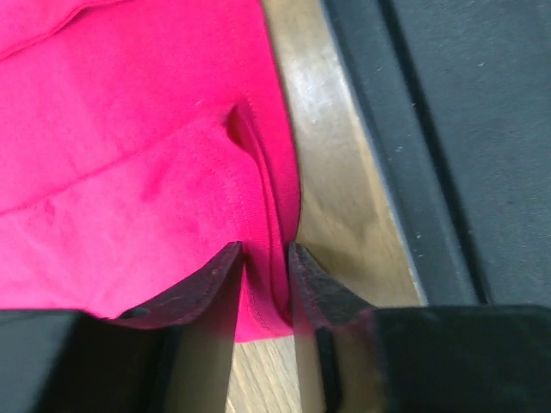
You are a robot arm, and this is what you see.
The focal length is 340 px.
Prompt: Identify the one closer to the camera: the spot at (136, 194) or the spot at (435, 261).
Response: the spot at (435, 261)

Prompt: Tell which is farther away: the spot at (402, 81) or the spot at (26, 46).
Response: the spot at (26, 46)

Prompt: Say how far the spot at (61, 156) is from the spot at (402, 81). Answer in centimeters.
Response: 18.3 cm

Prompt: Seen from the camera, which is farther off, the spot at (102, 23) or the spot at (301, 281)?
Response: the spot at (102, 23)

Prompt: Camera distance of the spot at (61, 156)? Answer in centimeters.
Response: 19.1 cm

